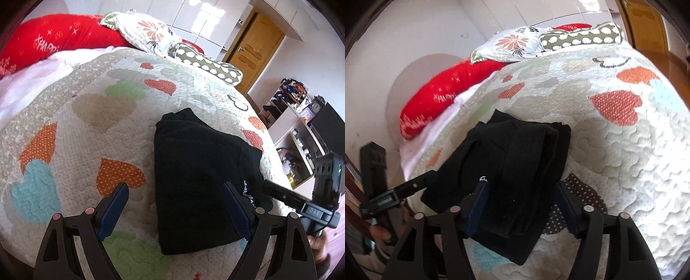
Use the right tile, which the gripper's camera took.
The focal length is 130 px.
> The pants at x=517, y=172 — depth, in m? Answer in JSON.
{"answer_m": 0.136}
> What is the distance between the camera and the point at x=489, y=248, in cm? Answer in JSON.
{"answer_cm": 12.1}
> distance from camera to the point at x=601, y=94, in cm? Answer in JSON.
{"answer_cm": 19.1}
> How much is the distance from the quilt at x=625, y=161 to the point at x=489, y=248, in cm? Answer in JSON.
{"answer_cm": 18.7}
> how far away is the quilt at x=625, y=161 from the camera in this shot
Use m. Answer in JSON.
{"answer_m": 0.116}
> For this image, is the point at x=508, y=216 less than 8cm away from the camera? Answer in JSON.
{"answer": false}
